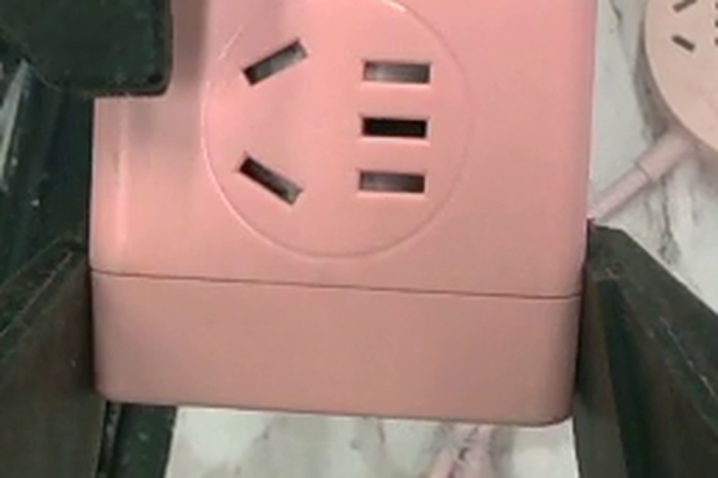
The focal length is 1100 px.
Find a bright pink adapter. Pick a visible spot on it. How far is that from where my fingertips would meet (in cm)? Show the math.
Where the fingertips would meet: pixel (362, 255), depth ≈ 14.9 cm
Bright pink adapter: pixel (336, 222), depth ≈ 12.6 cm
Forward = object depth - fingertip depth = 12.6 - 14.9 = -2.3 cm
Right of the fingertips ≈ -0.2 cm
Down from the fingertips ≈ -0.7 cm
Straight-line distance = sqrt(forward^2 + right^2 + down^2) = sqrt((-2.3)^2 + (-0.2)^2 + (-0.7)^2) = 2.4 cm
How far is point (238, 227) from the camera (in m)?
0.127
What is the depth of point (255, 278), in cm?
12.7
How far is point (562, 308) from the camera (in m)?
0.128
